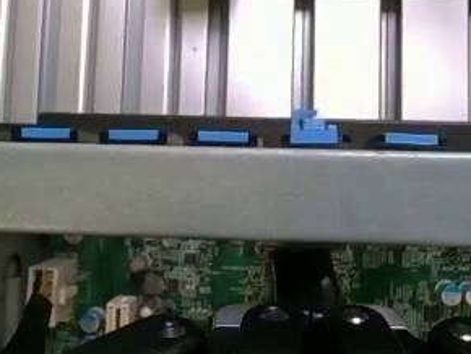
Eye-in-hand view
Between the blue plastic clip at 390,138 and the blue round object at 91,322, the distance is 17 cm.
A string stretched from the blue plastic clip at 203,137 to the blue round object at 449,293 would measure 16 cm.
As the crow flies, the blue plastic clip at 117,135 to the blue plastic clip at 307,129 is 4 cm.
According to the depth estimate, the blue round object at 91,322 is 26 cm from the camera.
